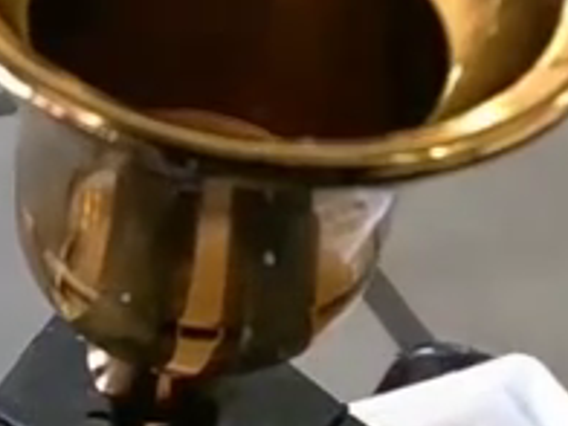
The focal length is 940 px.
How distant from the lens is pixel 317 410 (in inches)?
3.12

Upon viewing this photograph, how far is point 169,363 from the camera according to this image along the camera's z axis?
3.04 inches

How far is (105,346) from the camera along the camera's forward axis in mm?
78

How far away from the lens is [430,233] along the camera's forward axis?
197.6 centimetres

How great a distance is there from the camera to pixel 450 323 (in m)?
1.819

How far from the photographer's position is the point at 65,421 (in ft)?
0.236

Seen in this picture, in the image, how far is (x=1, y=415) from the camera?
0.234ft

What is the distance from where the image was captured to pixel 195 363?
77 mm

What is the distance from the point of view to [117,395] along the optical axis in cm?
8.3
